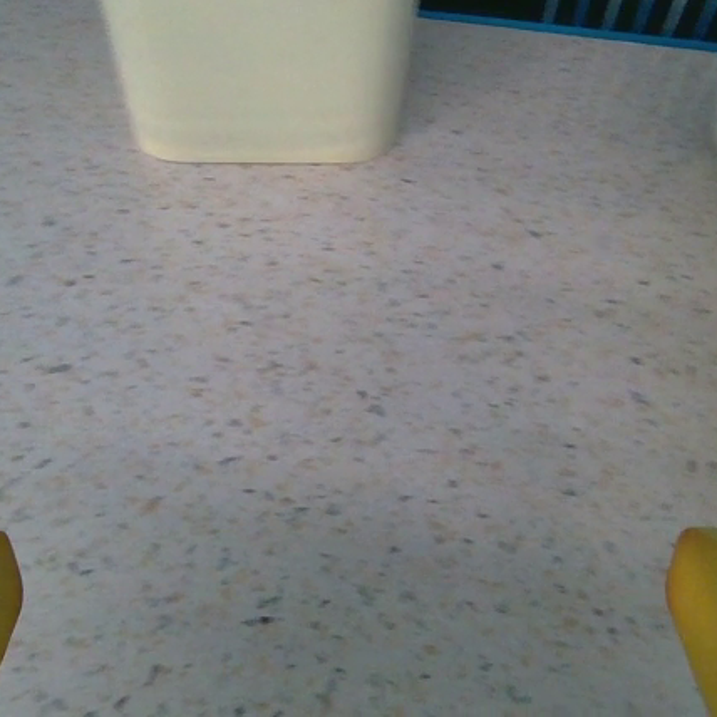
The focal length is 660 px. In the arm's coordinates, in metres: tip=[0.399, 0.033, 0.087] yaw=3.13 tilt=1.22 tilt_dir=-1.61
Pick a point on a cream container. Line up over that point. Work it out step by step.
Cream container: at (255, 30)
Spot straight below the gripper: (324, 701)
Error right in the image ≈ -0.028 m
Error up in the image ≈ 0.201 m
Image right, in the arm's axes = (cos(yaw), sin(yaw)) = (cos(3.13), sin(3.13)) = (-1.000, 0.012)
Image up, in the arm's axes = (-sin(yaw), cos(yaw)) = (-0.012, -1.000)
Move = error right × image right + error up × image up = -0.028 × (-1.000, 0.012) + 0.201 × (-0.012, -1.000) = (0.026, -0.201) m
Goal = tip + move = (0.399, 0.033) + (0.026, -0.201) = (0.425, -0.168) m
Distance to move = √(0.026² + (-0.201)²) = 0.203 m
Lined up to begin with (within 0.02 m)? 0.203 ≥ 0.02, so no
